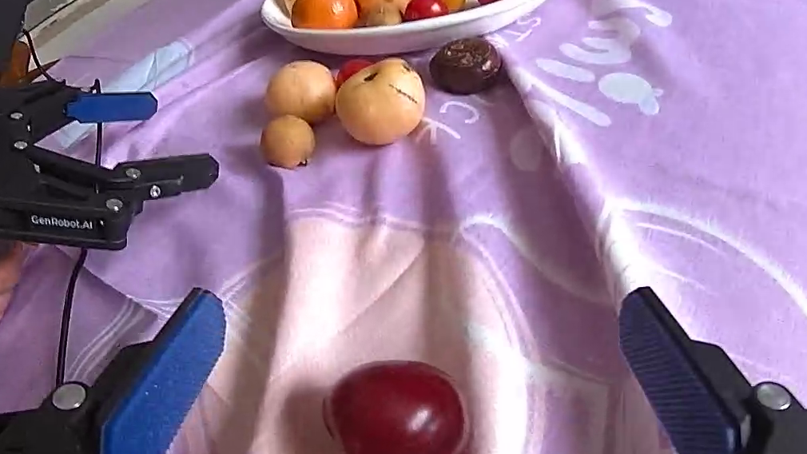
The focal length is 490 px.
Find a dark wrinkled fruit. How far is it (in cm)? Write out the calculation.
Position in the image: (465, 65)
Edges: (431, 74), (502, 60)
Apparent size = sqrt((502 - 431)^2 + (74 - 60)^2) = 72 px
Real size ≈ 4.3 cm
Depth = focal length * real size / apparent size = 490 * 4.3 / 72 = 29.3 cm
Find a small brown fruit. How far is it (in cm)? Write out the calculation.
Position in the image: (288, 141)
Edges: (260, 142), (316, 142)
Apparent size = 316 - 260 = 56 px
Real size ≈ 3.1 cm
Depth = focal length * real size / apparent size = 490 * 3.1 / 56 = 27.1 cm
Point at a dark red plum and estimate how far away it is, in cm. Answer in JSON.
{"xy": [399, 427], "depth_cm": 11.3}
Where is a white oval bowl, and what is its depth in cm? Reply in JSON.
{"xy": [403, 41], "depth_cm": 30.4}
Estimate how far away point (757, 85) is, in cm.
24.9
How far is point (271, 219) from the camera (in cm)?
23.1
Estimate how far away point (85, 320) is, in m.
0.193
